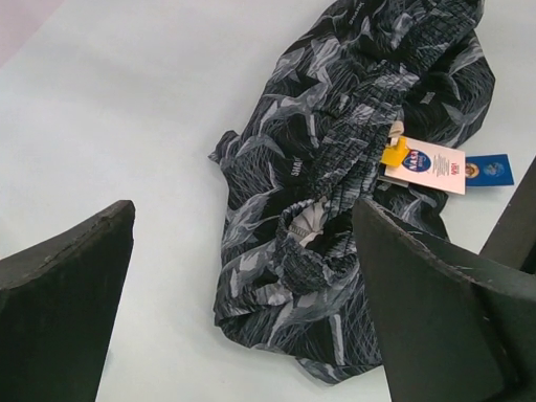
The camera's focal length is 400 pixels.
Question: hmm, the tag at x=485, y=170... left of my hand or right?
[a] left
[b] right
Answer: [b] right

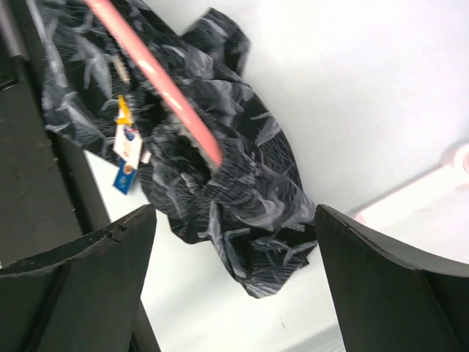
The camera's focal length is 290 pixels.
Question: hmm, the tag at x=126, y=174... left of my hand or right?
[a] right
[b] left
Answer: [b] left

